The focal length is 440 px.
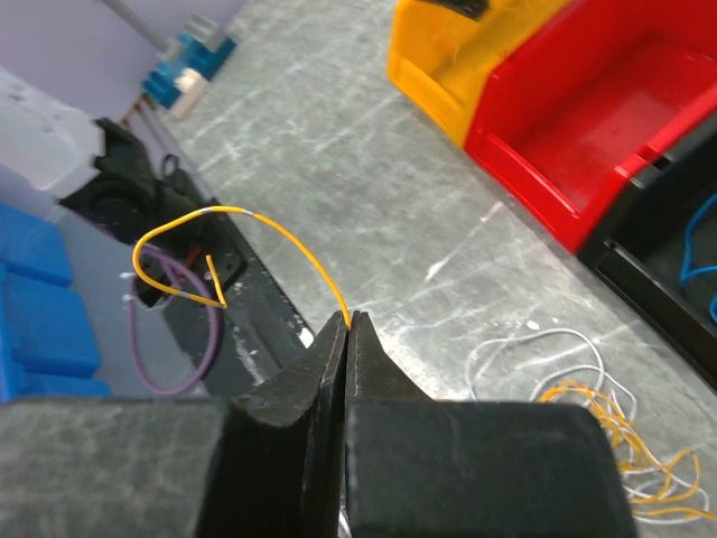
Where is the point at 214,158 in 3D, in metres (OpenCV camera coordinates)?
(-0.188, -0.133, 0.539)

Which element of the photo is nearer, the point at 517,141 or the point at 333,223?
the point at 517,141

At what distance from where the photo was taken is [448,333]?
1.106 ft

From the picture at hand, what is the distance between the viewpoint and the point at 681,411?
258 mm

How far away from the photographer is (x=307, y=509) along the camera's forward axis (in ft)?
0.21

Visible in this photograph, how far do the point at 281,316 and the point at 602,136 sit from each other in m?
0.31

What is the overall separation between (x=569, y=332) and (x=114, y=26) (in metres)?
0.67

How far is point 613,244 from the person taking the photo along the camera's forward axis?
0.851ft

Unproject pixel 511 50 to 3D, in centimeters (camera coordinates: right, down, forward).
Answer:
(9.8, -14.6, 29.6)

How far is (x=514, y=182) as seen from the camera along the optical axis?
0.31 m

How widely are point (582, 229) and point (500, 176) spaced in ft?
0.24

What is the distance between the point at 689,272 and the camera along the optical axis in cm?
27.5

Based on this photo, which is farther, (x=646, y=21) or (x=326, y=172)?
(x=326, y=172)

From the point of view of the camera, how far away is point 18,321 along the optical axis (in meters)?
0.46

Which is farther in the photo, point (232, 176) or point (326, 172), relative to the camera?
point (232, 176)

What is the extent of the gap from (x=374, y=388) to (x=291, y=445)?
3.9 cm

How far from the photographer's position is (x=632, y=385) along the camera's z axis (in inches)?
10.75

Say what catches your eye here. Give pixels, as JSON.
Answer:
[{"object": "blue cable", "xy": [687, 251]}]
